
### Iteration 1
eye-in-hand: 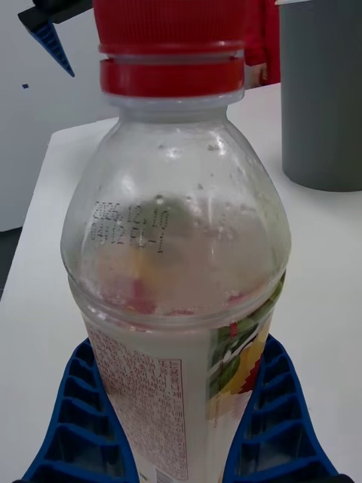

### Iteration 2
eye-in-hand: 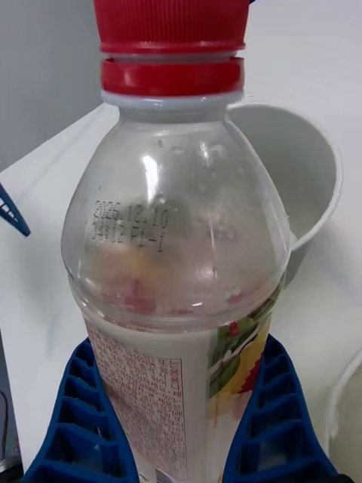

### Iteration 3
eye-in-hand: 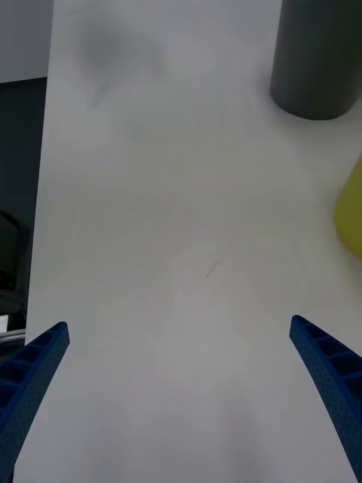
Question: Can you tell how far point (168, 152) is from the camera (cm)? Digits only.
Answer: 48.4

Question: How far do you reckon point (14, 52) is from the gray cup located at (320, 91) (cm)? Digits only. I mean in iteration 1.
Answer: 137.4

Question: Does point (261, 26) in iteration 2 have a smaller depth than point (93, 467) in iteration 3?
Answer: no

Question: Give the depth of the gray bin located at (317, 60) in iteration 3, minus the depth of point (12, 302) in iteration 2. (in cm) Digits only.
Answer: -17.8

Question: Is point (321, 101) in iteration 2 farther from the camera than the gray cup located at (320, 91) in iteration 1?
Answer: yes

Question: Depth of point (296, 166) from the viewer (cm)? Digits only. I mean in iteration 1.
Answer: 44.0

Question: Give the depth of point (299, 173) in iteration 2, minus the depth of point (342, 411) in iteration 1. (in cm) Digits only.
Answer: 18.6

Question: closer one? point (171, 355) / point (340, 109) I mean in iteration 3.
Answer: point (171, 355)

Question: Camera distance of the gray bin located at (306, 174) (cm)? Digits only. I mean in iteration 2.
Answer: 37.4

